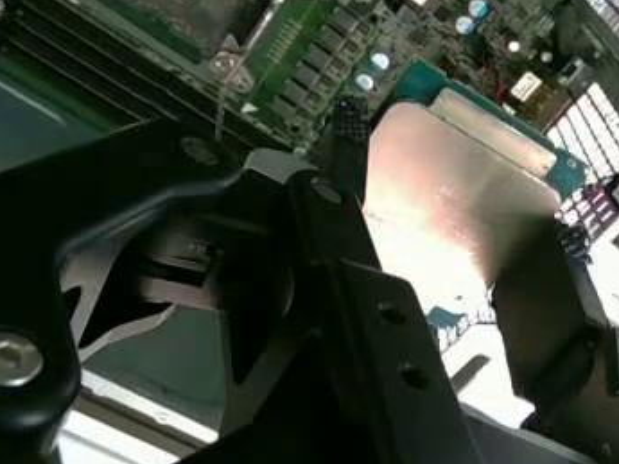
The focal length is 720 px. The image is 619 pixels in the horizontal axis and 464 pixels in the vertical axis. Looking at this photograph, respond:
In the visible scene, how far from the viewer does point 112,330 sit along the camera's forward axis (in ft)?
0.34

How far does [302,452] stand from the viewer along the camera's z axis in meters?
0.07

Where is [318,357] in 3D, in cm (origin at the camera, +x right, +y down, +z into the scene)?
(0.1, 1.5, 8.6)

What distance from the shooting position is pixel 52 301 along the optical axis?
0.07 m

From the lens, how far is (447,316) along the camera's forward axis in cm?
16.0

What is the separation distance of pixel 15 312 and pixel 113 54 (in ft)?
0.95

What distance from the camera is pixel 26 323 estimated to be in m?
0.07

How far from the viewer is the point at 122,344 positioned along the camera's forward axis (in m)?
0.26

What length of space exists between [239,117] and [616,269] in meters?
0.20

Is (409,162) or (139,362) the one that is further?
(139,362)

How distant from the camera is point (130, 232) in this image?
94mm

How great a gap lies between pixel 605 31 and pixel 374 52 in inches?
4.27

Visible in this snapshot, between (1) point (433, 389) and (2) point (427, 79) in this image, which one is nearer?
(1) point (433, 389)

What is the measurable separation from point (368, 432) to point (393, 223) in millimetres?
82

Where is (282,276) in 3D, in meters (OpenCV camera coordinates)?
(-0.004, 0.006, 0.104)

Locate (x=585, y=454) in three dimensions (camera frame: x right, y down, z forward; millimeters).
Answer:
(39, 31, 96)

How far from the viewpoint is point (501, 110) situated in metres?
0.14

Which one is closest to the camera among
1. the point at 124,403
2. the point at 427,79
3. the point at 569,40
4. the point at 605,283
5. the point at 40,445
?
the point at 40,445

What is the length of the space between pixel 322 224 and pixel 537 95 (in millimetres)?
242

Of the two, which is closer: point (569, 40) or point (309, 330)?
point (309, 330)

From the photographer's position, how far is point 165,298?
0.347ft

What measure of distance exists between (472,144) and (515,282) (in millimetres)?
32

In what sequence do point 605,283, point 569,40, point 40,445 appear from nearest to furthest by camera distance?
point 40,445 → point 605,283 → point 569,40
